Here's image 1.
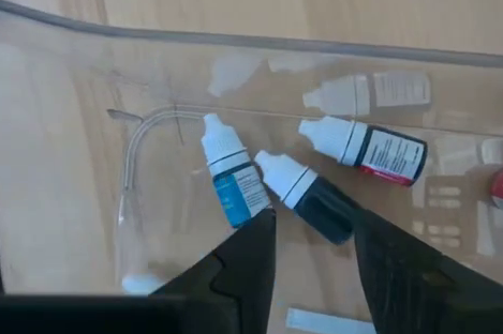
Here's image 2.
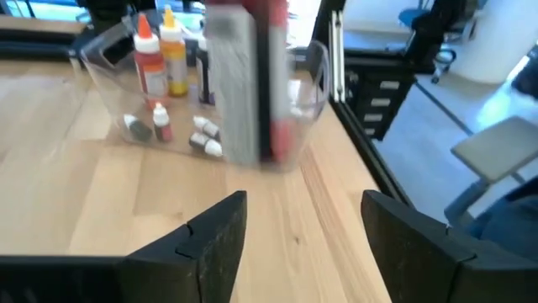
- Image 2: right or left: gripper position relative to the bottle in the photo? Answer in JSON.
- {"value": "right"}
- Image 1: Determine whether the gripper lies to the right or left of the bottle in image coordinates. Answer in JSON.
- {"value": "left"}
